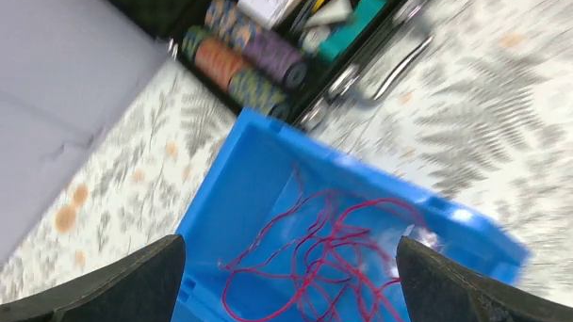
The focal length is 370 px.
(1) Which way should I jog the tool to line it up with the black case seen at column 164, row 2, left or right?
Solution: left
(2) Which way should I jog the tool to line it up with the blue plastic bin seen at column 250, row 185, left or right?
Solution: left
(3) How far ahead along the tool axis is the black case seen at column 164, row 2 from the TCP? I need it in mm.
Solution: 378
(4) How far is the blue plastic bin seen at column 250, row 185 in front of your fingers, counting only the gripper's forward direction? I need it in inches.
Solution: 6
